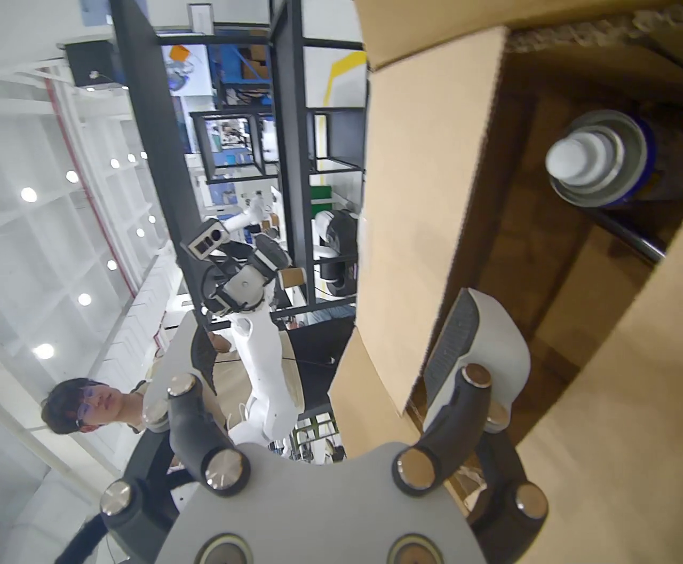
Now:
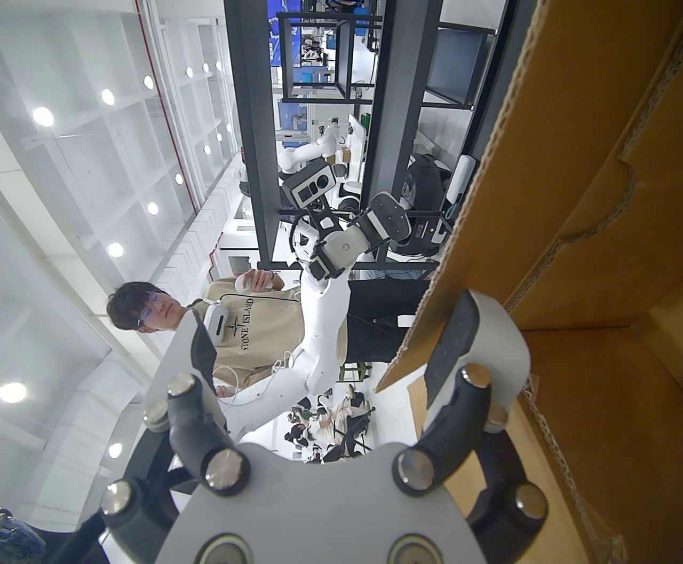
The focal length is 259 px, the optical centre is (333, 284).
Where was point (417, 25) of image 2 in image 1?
[294, 116]
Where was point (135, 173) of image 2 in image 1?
[61, 266]
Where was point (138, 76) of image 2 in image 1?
[60, 172]
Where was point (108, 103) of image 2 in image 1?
[29, 201]
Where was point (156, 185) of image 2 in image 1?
[86, 274]
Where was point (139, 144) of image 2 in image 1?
[64, 237]
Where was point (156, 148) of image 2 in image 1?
[84, 238]
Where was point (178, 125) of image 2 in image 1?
[107, 212]
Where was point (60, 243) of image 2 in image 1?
out of view
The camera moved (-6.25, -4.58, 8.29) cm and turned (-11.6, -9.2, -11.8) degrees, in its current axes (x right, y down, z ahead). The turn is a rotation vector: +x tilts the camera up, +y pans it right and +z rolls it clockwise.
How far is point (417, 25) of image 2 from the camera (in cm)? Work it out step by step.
In image 1: (294, 116)
Lens distortion: too large to triangulate
Estimated depth ≈ 43.4 cm
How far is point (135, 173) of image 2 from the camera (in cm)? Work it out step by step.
In image 1: (61, 266)
Lens distortion: too large to triangulate
Estimated depth ≈ 354.0 cm
